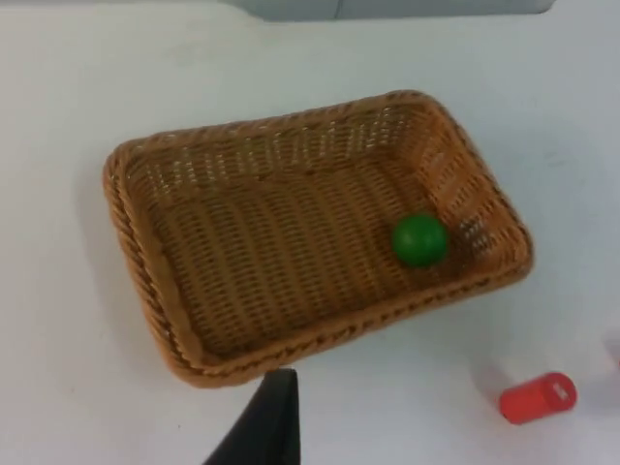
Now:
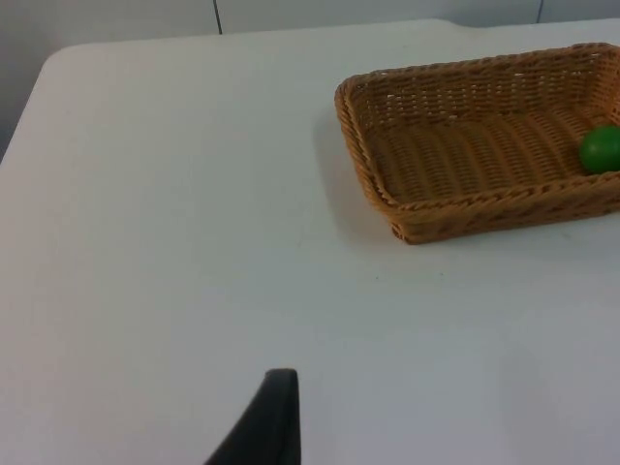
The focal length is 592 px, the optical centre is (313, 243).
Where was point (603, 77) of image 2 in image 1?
[412, 130]
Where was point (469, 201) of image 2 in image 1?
[288, 351]
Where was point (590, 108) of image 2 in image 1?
[398, 162]
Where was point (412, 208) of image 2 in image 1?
[222, 373]
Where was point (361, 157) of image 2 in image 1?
[150, 291]
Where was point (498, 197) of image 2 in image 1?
[319, 340]
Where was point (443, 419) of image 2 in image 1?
out of view
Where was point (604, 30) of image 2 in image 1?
[406, 39]
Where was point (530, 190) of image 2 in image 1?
[351, 327]
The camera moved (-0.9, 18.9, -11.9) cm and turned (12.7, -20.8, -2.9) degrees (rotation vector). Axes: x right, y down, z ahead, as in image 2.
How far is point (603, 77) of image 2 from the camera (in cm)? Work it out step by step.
Same point in image 1: (412, 130)
Lens distortion: small
With the camera's turn undone = (412, 130) rotated by (-12.7, 20.8, 2.9) degrees = (658, 269)
Parallax in y = 269 - 77 = 192 px
Pixels from centre = 269 - 243 = 26 px
Depth = (focal length * move down - pixels from centre * move ahead) / parallax = (592 * 18.9 - 26 * (-11.9)) / 192 = (11188.8 - (-309.4)) / 192 = 11498.2 / 192 = 59.9 cm
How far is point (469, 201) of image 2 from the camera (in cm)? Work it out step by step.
Same point in image 1: (288, 351)
Lens distortion: small
With the camera's turn undone = (288, 351) rotated by (-12.7, 20.8, 2.9) degrees = (507, 510)
Parallax in y = 510 - 201 = 309 px
Pixels from centre = 510 - 243 = 267 px
Depth = (focal length * move down - pixels from centre * move ahead) / parallax = (592 * 18.9 - 267 * (-11.9)) / 309 = (11188.8 - (-3177.3)) / 309 = 14366.1 / 309 = 46.5 cm
